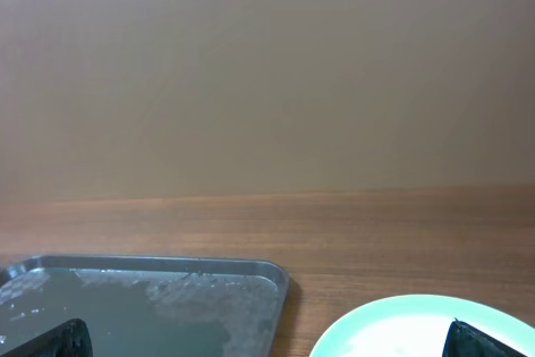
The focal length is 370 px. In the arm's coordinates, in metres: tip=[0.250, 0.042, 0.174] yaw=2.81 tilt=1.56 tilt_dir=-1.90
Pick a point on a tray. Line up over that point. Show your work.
Tray: pixel (181, 313)
Spot straight below the gripper: below the picture
Gap right in the picture ≈ -0.116 m
Gap up in the picture ≈ 0.230 m
Picture right, in the arm's axes = (cos(yaw), sin(yaw)) = (cos(2.81), sin(2.81)) = (-0.946, 0.326)
Picture up, in the arm's axes = (-sin(yaw), cos(yaw)) = (-0.326, -0.946)
Move = gap right · picture right + gap up · picture up = -0.116 · (-0.946, 0.326) + 0.230 · (-0.326, -0.946) = (0.035, -0.255) m
Target = tip + move = (0.250, 0.042) + (0.035, -0.255) = (0.285, -0.213) m
Length of the move = √(0.035² + (-0.255)²) = 0.257 m
Already lined up (within 0.02 m)? 0.257 ≥ 0.02, so no
